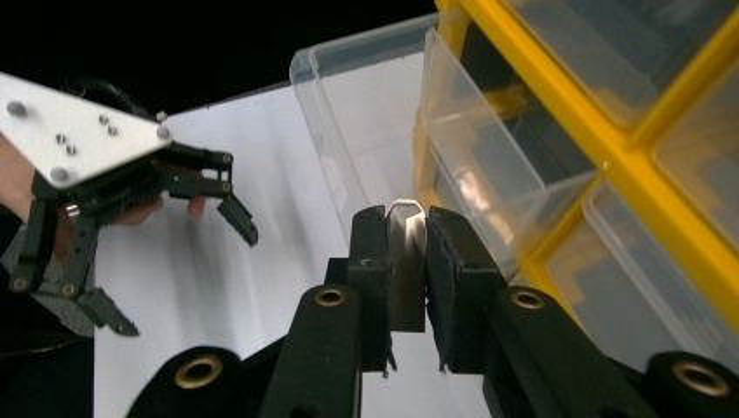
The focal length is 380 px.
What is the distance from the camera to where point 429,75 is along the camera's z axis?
0.220m

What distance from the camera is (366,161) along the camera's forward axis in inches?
15.91

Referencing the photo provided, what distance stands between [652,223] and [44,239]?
0.307m

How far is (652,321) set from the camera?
15.2cm

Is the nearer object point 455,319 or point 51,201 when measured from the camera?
point 455,319

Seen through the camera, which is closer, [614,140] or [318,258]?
[614,140]

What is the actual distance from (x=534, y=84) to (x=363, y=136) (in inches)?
5.06

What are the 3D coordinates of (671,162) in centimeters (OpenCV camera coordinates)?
(10.0, -1.5, 12.4)

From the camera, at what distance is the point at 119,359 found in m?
0.308

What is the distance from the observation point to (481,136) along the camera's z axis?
18.9 centimetres

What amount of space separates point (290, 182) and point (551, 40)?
0.294m

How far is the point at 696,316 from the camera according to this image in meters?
0.131

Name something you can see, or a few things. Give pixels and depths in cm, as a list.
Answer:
- case [612,131]: 13.8 cm

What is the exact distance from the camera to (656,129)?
12.3 centimetres

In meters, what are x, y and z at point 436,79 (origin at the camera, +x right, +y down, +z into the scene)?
(0.038, -0.073, 0.212)

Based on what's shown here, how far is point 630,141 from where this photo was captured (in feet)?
0.429

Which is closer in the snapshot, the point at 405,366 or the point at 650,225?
the point at 650,225

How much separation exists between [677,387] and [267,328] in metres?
0.306
